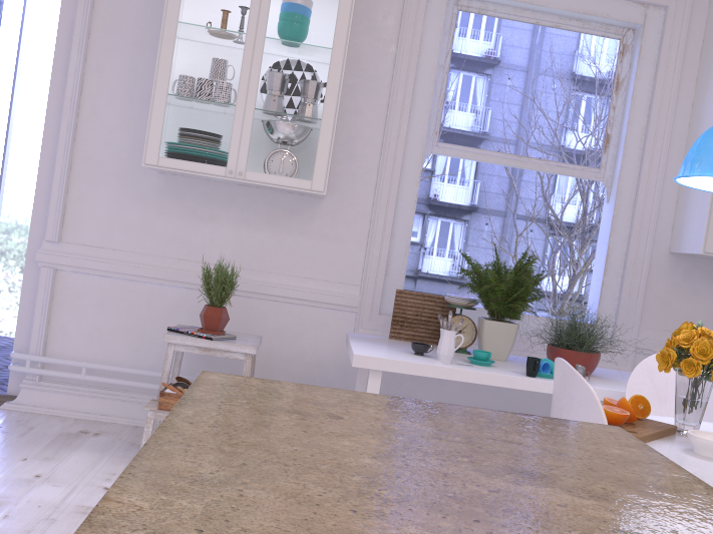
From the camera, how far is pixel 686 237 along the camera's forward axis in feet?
14.2

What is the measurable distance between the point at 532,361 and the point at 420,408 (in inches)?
91.3

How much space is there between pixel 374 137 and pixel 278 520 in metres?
3.81

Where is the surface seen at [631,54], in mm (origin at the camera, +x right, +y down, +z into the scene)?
(1443, -1117, 4609)

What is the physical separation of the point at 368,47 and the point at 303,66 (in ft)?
1.76

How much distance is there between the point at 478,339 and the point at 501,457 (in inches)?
118

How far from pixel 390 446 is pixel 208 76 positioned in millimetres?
3223

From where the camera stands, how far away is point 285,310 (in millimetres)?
4450

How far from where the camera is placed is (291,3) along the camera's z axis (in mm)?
3997

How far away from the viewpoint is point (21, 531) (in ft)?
9.32

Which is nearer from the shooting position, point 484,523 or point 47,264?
point 484,523

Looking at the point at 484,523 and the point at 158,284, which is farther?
the point at 158,284

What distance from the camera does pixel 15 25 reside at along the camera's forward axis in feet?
17.3

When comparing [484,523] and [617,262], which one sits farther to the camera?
[617,262]

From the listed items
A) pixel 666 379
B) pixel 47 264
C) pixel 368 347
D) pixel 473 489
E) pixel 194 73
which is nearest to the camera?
pixel 473 489

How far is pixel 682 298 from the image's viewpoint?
454cm

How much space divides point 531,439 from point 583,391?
1.01 metres

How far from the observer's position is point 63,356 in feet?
14.5

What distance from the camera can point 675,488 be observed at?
102cm

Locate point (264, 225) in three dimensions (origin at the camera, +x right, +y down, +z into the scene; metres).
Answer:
(-0.45, -0.20, 4.43)

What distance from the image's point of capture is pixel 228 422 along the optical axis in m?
1.03

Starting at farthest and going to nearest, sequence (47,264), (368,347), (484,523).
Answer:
1. (47,264)
2. (368,347)
3. (484,523)

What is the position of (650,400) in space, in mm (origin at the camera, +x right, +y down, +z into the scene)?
(1116, 507, 3322)
